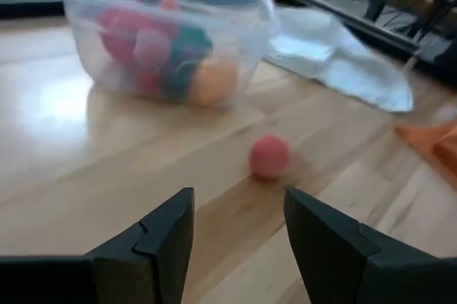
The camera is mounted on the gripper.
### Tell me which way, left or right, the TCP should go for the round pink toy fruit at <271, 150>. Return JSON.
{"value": "right"}

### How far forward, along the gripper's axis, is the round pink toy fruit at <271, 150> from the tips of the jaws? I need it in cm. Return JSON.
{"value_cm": 9.5}

